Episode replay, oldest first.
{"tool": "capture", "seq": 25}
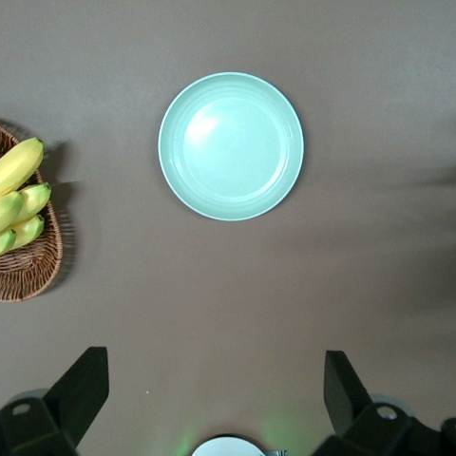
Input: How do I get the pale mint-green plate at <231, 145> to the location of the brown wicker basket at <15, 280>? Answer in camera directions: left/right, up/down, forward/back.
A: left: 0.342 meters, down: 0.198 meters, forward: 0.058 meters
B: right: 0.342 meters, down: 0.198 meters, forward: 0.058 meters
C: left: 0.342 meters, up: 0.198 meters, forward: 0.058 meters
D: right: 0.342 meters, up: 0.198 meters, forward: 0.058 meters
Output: A: left: 0.342 meters, down: 0.198 meters, forward: 0.058 meters
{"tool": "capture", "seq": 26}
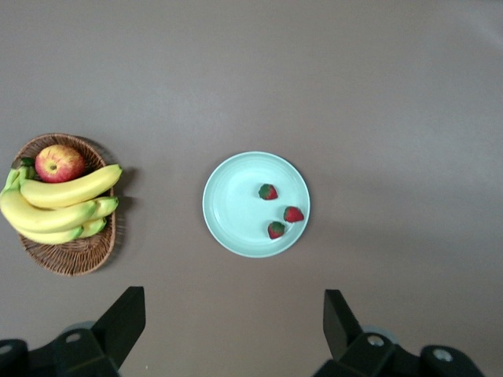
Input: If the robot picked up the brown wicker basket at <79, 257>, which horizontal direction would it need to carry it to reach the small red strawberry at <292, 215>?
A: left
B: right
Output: B: right
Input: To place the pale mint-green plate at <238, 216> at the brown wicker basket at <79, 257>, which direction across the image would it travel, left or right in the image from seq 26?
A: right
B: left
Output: B: left
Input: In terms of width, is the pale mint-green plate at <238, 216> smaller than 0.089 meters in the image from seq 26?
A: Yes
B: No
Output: B: No
